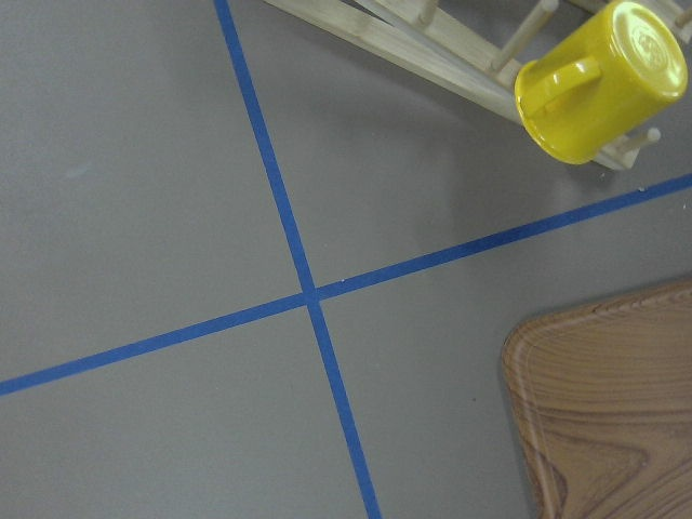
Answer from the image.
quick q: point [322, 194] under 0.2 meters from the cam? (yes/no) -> No.
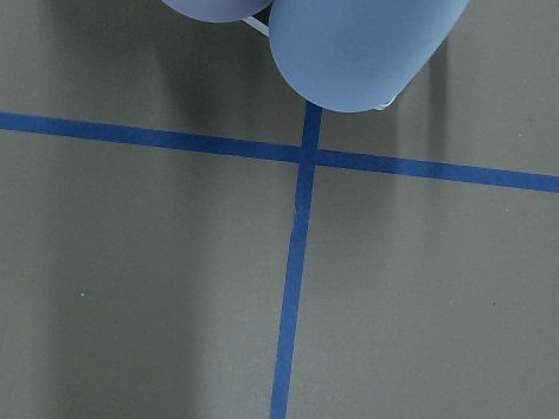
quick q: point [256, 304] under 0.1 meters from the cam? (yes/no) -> No.
